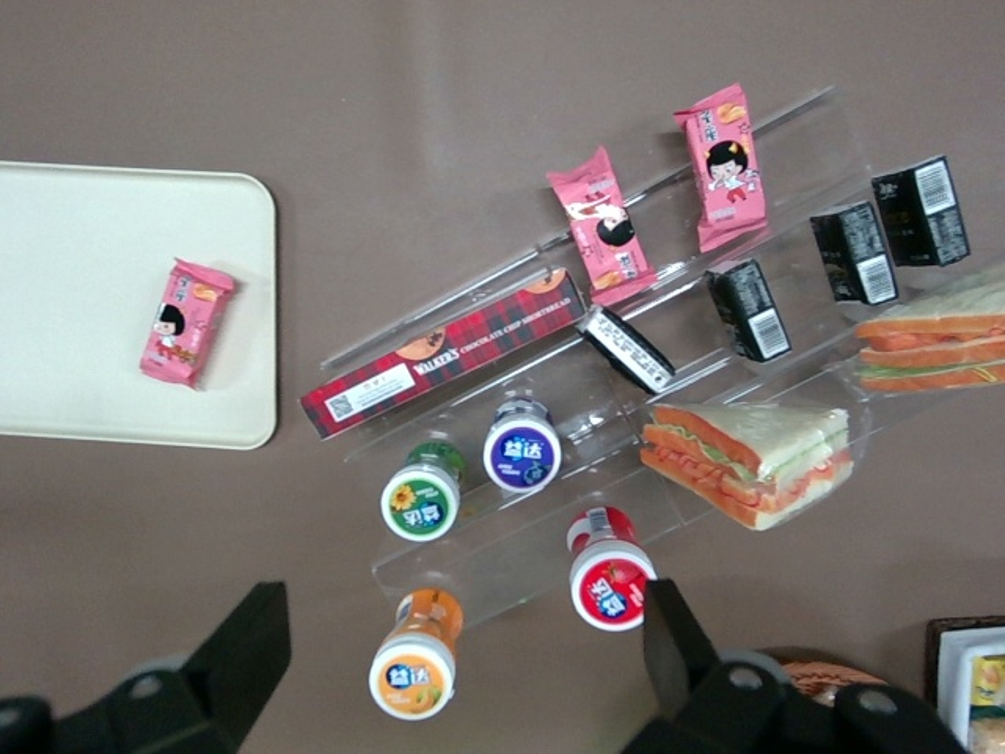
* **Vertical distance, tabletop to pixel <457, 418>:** 0.6in
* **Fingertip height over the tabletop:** 17.2in
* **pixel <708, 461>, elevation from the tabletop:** 8.5in
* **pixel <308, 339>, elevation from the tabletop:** 0.0in
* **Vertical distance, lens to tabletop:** 22.9in
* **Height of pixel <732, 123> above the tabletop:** 2.6in
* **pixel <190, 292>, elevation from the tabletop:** 1.3in
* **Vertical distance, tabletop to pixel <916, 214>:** 5.3in
